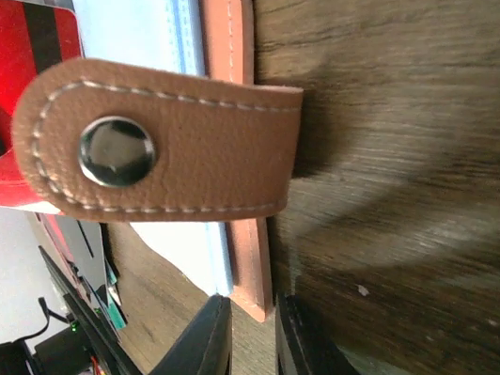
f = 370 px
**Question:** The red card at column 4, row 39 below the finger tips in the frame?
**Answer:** No.

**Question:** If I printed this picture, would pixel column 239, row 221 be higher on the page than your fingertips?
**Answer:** Yes.

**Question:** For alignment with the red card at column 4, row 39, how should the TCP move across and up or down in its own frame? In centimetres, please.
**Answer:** Shift 8.6 centimetres to the left and 6.4 centimetres up.

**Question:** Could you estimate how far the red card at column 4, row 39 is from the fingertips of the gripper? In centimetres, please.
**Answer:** My estimate: 12.3 centimetres.

